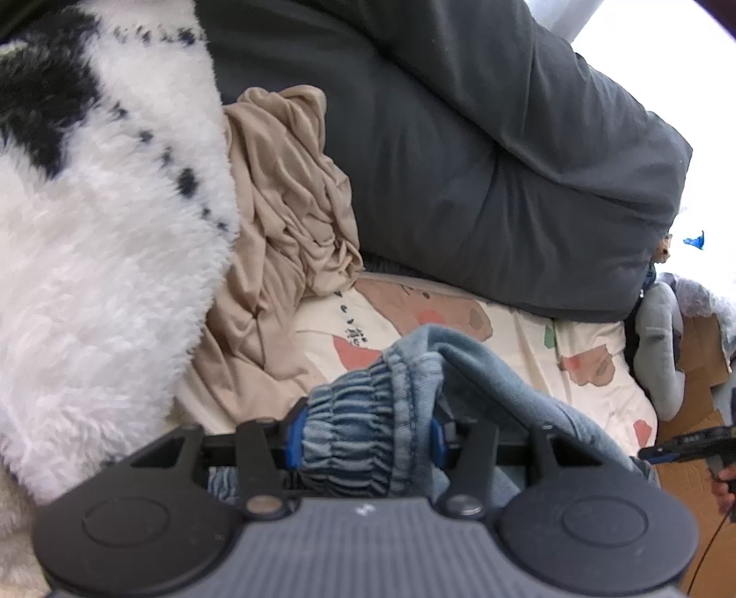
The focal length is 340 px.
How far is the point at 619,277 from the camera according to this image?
44.3cm

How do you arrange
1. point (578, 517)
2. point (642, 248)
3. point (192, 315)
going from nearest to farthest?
point (578, 517) → point (192, 315) → point (642, 248)

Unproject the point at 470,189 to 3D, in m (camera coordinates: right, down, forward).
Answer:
(0.117, -0.145, 0.343)

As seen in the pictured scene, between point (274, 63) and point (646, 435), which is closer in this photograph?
point (274, 63)

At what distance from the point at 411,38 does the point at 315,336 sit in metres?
0.295

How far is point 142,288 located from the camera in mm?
96

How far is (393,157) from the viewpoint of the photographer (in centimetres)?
29.8

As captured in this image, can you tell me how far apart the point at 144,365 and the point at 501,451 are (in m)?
0.116

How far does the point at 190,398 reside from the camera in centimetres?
18.4

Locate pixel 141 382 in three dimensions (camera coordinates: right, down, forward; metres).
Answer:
(-0.074, 0.020, 0.095)

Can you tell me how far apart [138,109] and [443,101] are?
0.986 feet

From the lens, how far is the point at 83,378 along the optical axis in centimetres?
6.9

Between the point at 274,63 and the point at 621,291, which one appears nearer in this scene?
the point at 274,63

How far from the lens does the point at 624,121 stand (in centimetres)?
29.9

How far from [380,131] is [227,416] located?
270 millimetres

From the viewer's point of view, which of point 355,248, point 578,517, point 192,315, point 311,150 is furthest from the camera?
point 355,248

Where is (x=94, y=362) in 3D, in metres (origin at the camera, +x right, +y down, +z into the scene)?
(-0.076, 0.012, 0.074)

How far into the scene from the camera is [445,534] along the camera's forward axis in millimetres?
50

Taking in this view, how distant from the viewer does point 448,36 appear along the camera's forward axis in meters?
0.230

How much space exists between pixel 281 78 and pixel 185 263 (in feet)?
0.714

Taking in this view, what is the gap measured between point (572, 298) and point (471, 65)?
37.2cm

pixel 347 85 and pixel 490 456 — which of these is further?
pixel 347 85

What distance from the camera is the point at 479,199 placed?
0.354m
